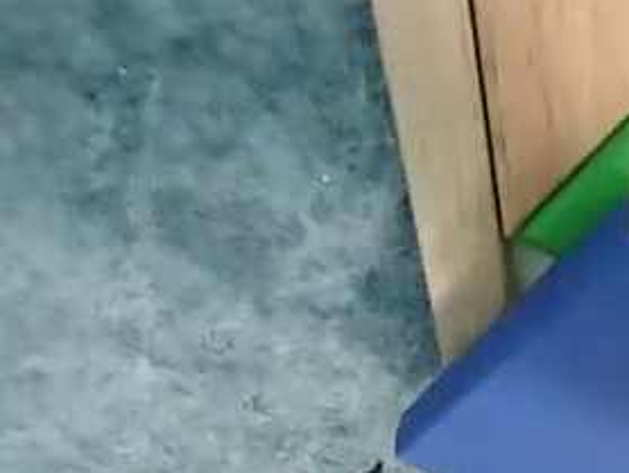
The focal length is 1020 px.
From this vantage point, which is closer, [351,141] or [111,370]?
[351,141]

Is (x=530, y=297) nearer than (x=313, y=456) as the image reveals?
Yes

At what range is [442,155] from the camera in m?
0.12

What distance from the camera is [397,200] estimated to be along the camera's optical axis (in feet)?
0.44

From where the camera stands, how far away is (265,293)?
0.477 feet

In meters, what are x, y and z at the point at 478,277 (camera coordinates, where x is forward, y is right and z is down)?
(0.126, 0.020, 0.005)

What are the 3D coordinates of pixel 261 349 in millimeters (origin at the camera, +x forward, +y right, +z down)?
(151, -8, 17)

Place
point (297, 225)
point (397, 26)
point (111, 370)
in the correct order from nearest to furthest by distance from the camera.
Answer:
point (397, 26), point (297, 225), point (111, 370)

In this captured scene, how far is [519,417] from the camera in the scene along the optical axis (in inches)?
4.77

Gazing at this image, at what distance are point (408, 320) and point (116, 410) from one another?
51 millimetres

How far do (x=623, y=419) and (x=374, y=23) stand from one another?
55 millimetres

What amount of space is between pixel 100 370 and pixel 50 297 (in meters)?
0.01

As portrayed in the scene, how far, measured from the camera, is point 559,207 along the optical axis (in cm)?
11.7

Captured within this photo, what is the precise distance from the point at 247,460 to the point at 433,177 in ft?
0.22

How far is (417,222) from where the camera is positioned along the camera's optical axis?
12.3 centimetres

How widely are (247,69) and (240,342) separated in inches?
1.67

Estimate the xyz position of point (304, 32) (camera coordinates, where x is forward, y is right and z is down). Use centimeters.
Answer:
(12.4, -0.1, -2.4)

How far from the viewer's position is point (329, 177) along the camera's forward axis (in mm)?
134

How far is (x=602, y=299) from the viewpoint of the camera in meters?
0.11

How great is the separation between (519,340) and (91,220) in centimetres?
6.2

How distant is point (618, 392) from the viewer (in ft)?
0.38

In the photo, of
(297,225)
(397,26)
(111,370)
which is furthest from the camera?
(111,370)
